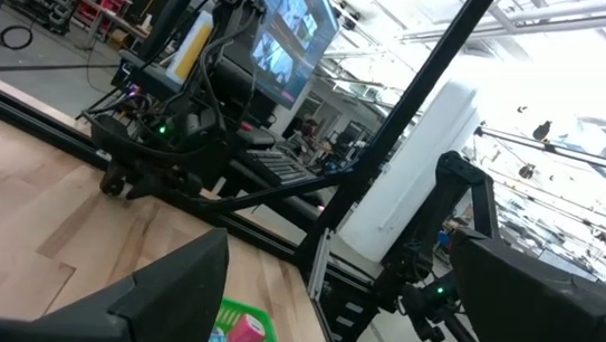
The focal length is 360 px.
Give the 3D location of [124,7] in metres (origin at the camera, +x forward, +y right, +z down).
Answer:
(4.670, -2.287, -2.094)

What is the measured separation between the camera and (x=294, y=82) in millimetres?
1458

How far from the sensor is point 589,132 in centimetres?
400.5

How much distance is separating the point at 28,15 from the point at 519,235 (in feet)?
22.003

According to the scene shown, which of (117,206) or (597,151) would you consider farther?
(597,151)

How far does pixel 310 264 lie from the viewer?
2.458 ft

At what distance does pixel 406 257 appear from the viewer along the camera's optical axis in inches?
32.60

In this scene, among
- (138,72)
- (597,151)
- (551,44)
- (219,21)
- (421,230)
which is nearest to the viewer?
(219,21)

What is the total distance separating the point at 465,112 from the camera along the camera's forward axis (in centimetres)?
406.9

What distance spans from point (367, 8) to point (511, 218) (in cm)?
332.1

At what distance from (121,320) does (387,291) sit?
86.4 centimetres

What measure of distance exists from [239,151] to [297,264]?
1.267 ft

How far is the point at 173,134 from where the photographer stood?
0.513m

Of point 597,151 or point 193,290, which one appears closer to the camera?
point 193,290

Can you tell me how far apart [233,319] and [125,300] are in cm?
36.9

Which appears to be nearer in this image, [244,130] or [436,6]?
[244,130]

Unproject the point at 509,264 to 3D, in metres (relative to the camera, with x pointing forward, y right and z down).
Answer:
(0.078, 0.046, 0.021)

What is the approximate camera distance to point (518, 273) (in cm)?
7.5

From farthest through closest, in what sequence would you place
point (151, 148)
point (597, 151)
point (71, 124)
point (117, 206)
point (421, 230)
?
point (597, 151) > point (421, 230) > point (71, 124) > point (117, 206) > point (151, 148)

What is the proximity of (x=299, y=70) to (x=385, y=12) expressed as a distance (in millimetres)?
3935

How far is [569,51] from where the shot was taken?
140.84 inches

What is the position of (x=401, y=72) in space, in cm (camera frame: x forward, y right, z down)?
(481.6, 130.8, -131.3)

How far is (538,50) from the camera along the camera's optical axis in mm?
3892
